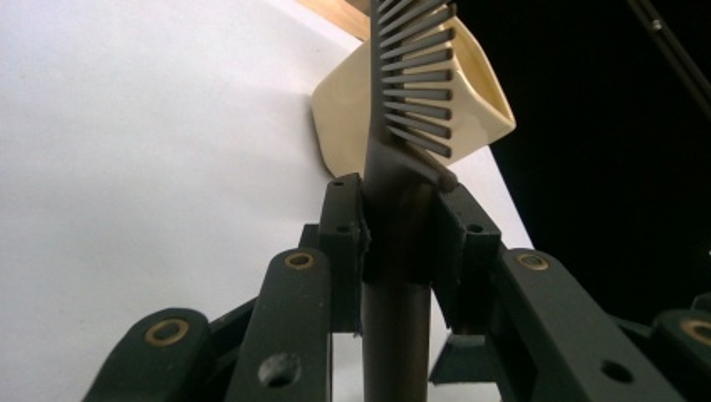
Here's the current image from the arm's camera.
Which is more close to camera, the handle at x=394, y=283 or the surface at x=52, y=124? the handle at x=394, y=283
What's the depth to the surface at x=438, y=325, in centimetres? 27.8cm
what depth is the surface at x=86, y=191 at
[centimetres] 14.2cm
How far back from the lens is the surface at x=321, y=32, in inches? 13.3in
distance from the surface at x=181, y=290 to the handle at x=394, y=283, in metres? 0.103m
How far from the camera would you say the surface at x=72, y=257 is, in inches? 5.1in
